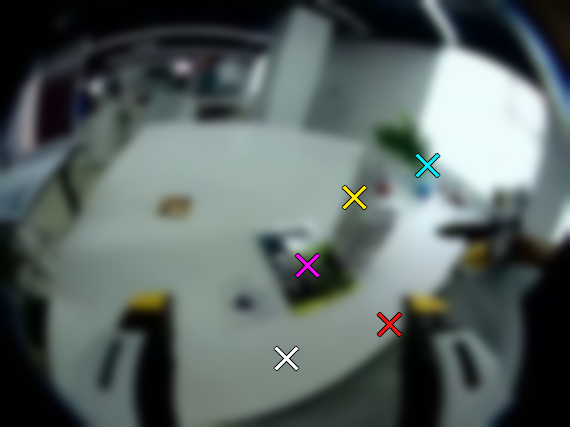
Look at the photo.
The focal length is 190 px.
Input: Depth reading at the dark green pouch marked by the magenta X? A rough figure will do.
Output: Approximately 281 millimeters
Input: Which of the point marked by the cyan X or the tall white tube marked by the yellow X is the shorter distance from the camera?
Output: The tall white tube marked by the yellow X
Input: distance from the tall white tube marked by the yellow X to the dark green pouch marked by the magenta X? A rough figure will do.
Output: Approximately 128 millimeters
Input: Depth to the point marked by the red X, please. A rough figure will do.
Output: Approximately 218 millimeters
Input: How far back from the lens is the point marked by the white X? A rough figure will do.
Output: Approximately 164 millimeters
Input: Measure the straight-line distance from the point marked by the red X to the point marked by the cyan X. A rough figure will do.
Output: Approximately 1094 millimeters
